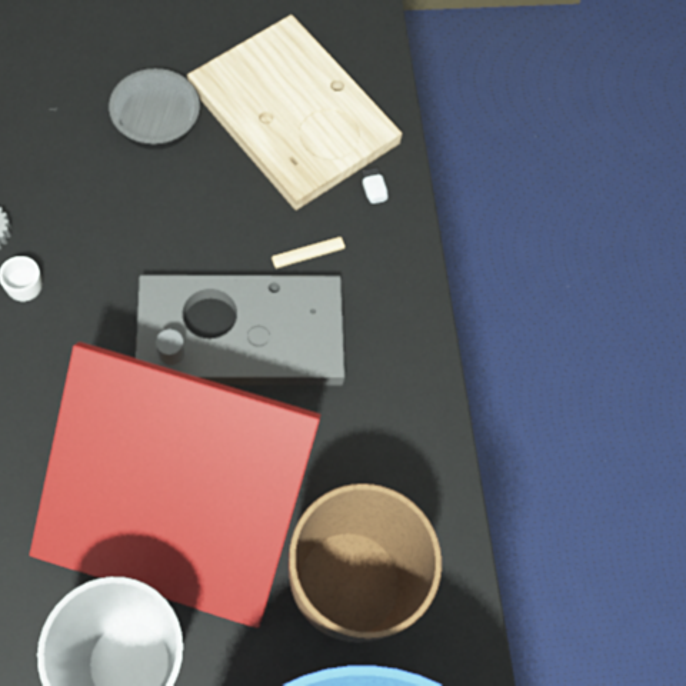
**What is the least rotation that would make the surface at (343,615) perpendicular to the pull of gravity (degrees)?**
0

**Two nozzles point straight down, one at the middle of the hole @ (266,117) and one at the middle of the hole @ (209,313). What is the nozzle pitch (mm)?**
195

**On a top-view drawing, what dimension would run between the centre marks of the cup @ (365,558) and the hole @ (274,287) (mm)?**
240

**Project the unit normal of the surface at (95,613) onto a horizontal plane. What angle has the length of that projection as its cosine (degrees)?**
7

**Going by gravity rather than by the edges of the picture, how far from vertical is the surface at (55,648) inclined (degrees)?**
7

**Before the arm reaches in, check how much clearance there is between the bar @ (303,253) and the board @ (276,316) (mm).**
16

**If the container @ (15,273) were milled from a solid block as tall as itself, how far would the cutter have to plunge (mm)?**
16

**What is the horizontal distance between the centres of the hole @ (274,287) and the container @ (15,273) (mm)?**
205

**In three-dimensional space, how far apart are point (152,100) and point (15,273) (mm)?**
204

